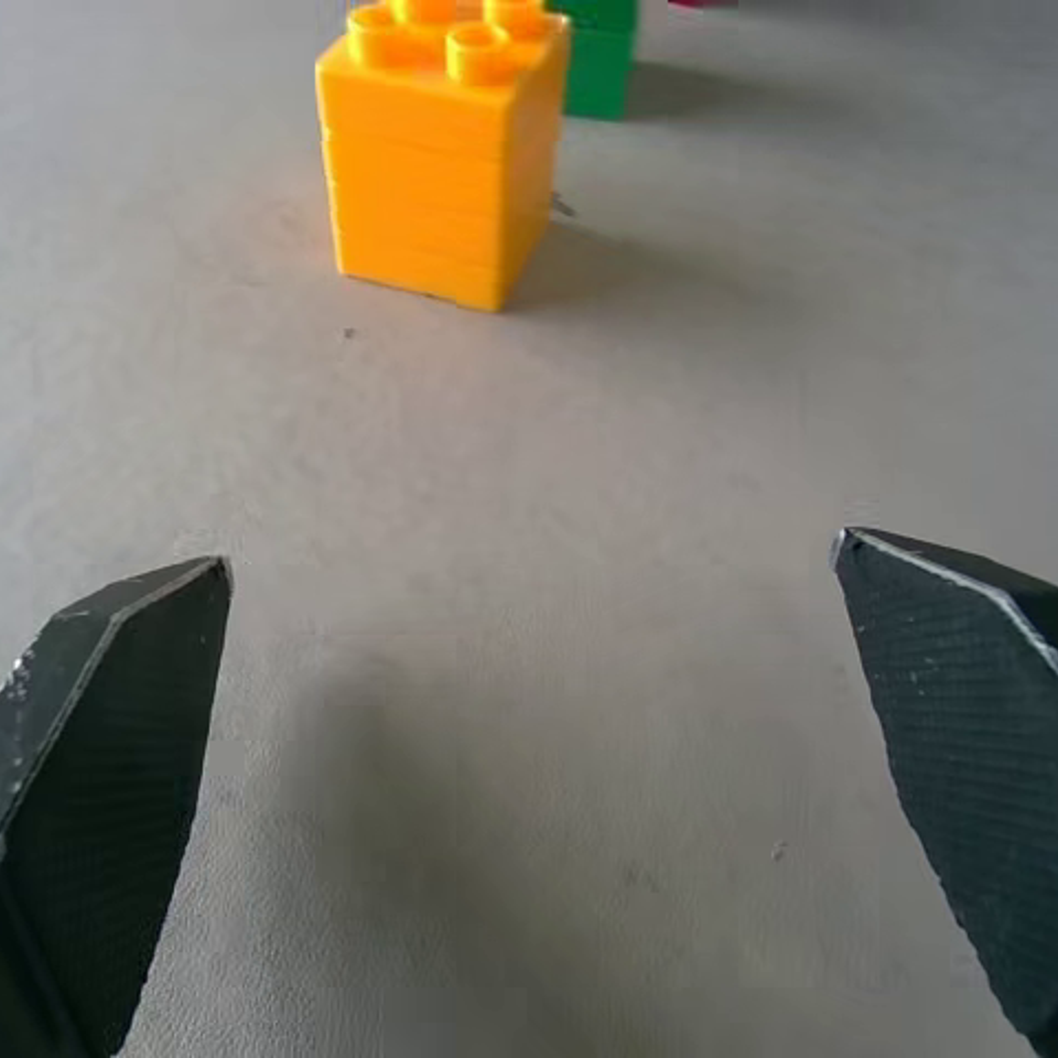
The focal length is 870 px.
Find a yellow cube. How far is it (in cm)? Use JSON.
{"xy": [437, 150], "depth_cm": 14.1}
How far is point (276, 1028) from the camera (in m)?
0.085
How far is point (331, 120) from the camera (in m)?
0.144
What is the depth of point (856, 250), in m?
0.174
